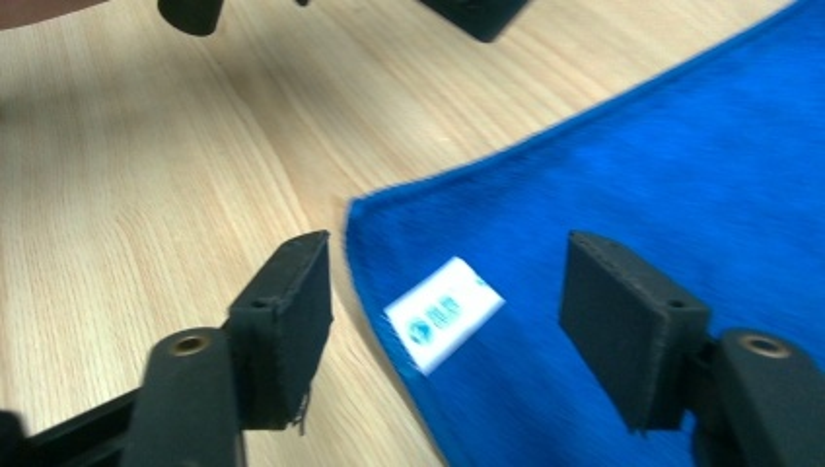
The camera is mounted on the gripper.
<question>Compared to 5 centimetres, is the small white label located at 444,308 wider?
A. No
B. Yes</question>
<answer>A</answer>
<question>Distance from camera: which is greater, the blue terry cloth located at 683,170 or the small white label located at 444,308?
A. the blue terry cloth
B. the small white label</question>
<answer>A</answer>
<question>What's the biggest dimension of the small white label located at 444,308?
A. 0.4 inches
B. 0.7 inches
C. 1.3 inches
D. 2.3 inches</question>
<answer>C</answer>
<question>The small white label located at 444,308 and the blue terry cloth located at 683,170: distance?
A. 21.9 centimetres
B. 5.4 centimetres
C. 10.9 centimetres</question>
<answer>C</answer>
